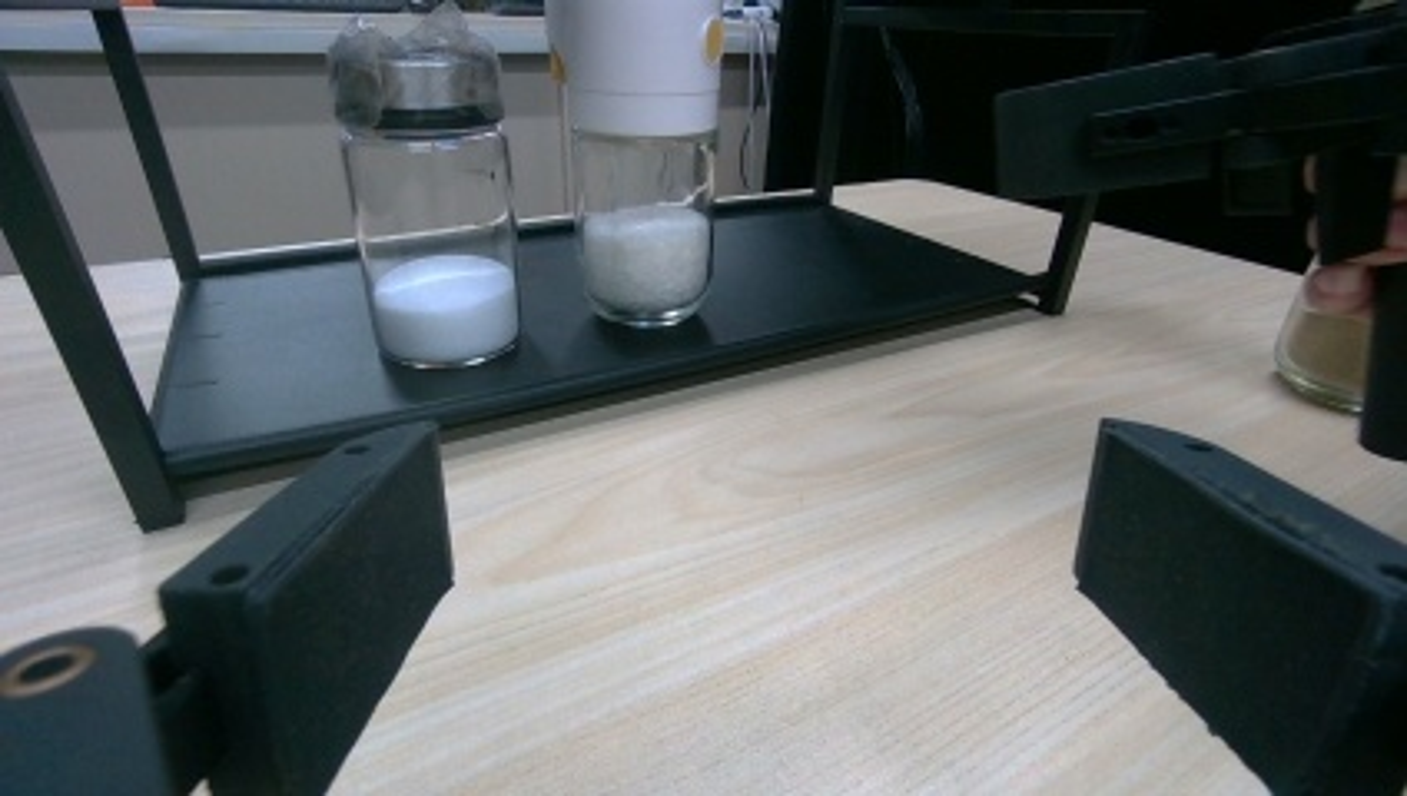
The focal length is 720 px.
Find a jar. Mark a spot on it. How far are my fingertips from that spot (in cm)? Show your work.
Where the fingertips would meet: pixel (764, 446), depth ≈ 11.4 cm
Jar: pixel (426, 157), depth ≈ 23.6 cm
Forward = object depth - fingertip depth = 23.6 - 11.4 = 12.2 cm
Right of the fingertips ≈ -10.1 cm
Down from the fingertips ≈ -8.7 cm
Total distance = sqrt(forward^2 + right^2 + down^2) = sqrt(12.2^2 + (-10.1)^2 + (-8.7)^2) = 18.1 cm
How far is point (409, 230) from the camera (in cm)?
24.6
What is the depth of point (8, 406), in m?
0.259
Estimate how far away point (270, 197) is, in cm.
140.8
